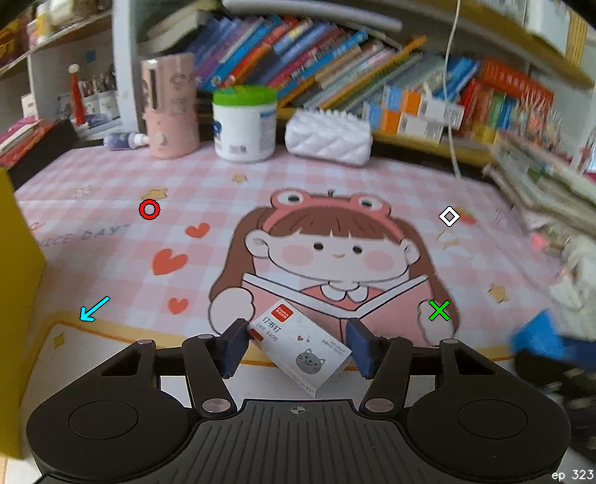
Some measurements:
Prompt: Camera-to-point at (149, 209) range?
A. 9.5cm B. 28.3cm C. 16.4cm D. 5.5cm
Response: B. 28.3cm

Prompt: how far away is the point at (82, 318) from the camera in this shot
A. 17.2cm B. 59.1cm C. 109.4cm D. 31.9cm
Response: A. 17.2cm

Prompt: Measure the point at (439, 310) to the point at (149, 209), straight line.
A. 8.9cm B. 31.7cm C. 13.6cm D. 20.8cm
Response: B. 31.7cm

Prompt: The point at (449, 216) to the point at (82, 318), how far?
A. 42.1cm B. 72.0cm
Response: A. 42.1cm

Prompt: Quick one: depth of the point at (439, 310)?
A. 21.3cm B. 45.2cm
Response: A. 21.3cm

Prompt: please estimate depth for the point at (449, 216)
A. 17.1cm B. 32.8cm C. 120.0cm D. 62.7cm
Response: B. 32.8cm

